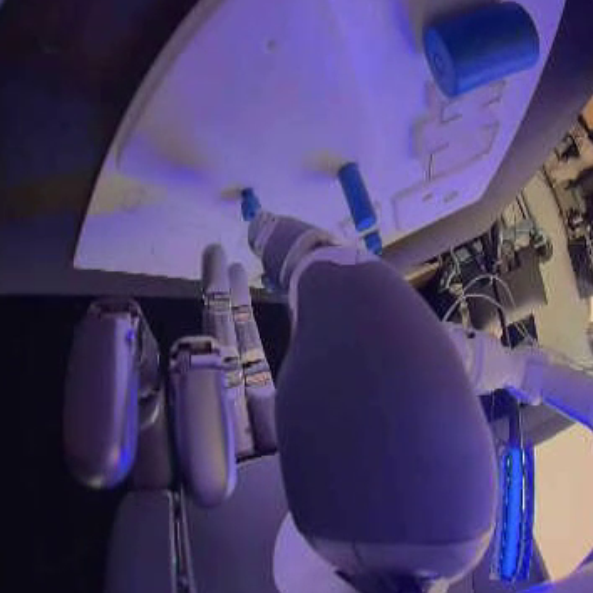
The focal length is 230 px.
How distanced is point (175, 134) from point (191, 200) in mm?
51

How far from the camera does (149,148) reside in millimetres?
97

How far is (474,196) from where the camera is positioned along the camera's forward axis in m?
0.292

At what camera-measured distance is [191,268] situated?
0.232 metres

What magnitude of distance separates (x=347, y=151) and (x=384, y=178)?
0.062 m

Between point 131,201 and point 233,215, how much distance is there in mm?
81

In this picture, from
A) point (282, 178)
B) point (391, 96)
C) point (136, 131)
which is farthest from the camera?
point (282, 178)

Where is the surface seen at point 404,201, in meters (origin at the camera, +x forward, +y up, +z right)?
(0.243, 0.092, 0.127)

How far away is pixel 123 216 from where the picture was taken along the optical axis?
12.7 centimetres

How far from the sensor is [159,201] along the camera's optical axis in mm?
133

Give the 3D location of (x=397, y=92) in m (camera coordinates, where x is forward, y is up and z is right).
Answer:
(0.114, 0.104, 0.063)

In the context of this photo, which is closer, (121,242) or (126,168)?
(126,168)

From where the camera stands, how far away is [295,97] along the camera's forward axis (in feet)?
0.348

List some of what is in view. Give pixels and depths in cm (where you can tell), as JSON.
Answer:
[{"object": "small peg", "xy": [250, 203]}, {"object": "pin", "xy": [355, 196], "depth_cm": 14.3}]

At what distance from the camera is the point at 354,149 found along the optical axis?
0.155 metres

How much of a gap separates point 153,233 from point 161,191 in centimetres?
4.3

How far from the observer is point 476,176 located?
229 mm

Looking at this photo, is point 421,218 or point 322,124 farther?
point 421,218
